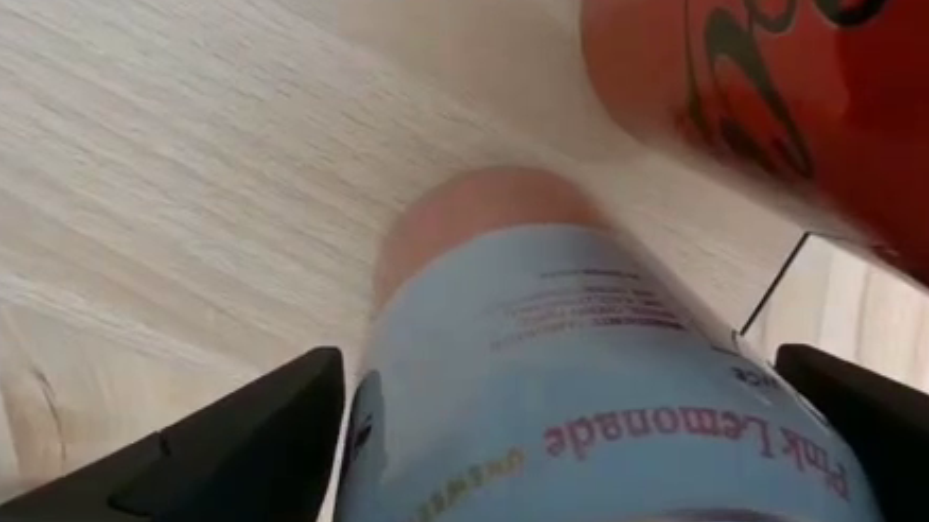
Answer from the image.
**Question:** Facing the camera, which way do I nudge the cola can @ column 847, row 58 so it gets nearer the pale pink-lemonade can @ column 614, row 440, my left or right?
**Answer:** right

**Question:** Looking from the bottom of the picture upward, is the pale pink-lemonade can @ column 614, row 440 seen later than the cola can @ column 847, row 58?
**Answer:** no

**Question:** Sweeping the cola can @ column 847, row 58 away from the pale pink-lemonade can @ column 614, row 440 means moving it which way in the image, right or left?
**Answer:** right

